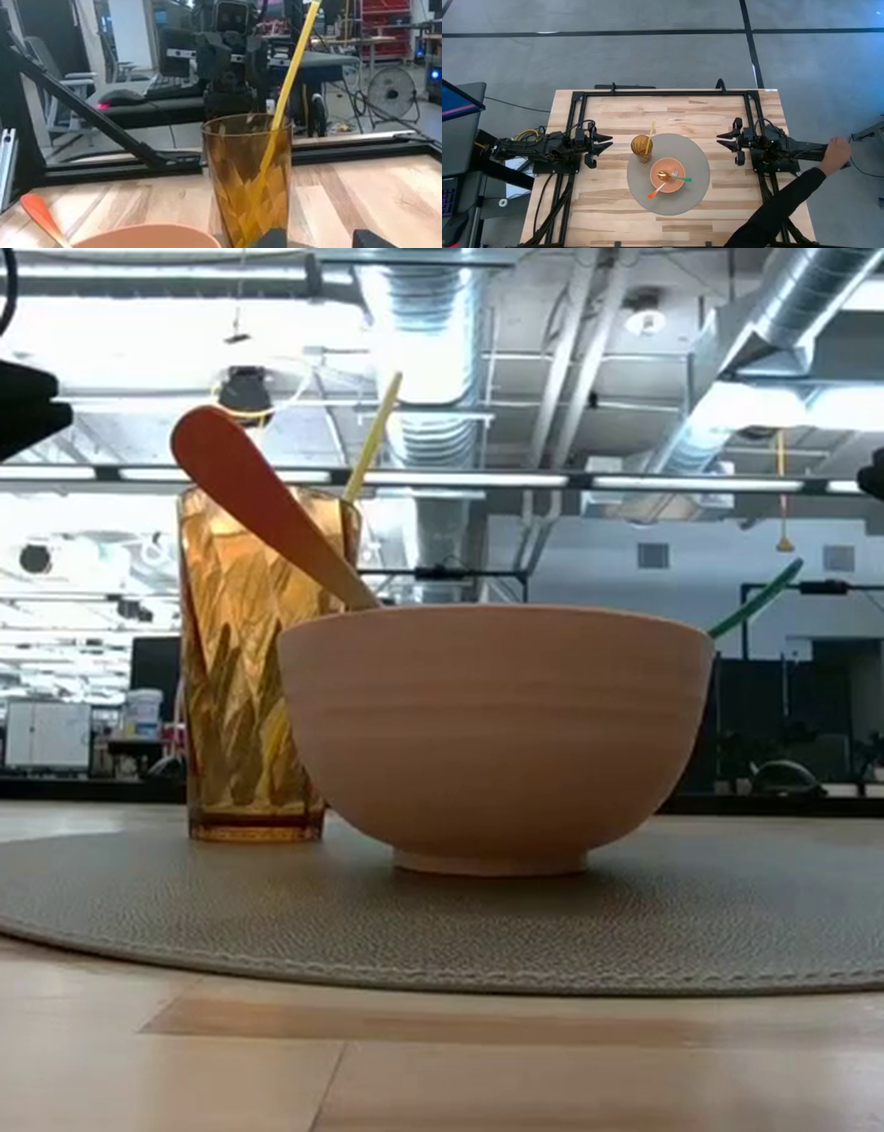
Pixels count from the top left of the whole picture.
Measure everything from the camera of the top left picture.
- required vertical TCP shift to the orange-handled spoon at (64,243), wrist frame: Down: 0.12 m
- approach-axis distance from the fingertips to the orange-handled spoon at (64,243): 0.21 m
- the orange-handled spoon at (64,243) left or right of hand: Left
